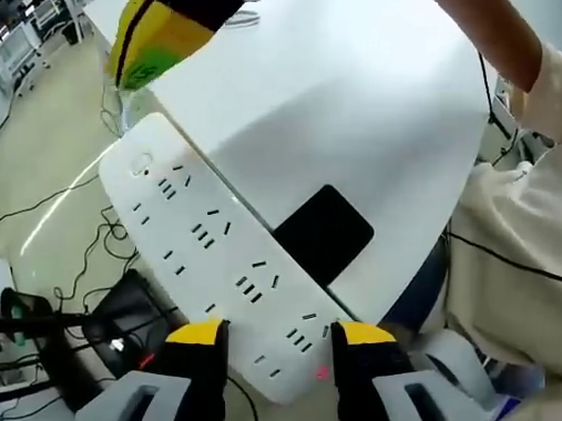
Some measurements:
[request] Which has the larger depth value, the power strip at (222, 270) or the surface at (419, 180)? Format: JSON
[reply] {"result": "surface at (419, 180)"}
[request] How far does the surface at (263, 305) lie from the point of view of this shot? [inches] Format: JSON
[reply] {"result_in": 4.9}
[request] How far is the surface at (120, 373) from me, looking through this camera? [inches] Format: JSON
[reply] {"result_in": 23.6}
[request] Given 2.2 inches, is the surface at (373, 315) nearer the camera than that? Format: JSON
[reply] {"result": false}
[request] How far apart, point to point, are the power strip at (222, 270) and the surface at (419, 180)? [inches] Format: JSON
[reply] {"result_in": 6.8}
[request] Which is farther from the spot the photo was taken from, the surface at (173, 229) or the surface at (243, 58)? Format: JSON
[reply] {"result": "surface at (243, 58)"}
